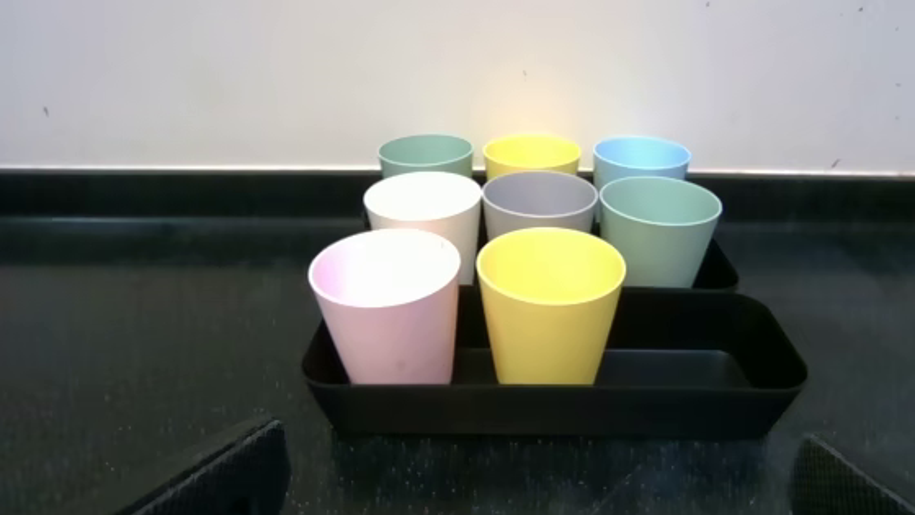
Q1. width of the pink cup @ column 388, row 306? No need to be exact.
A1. It measures about 7 cm.

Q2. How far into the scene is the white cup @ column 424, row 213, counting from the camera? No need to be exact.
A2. About 34 cm from the camera.

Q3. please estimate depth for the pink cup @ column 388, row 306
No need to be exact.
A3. It's roughly 24 cm from the lens.

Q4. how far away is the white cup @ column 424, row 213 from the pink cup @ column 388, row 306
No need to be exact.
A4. 12 cm or so.

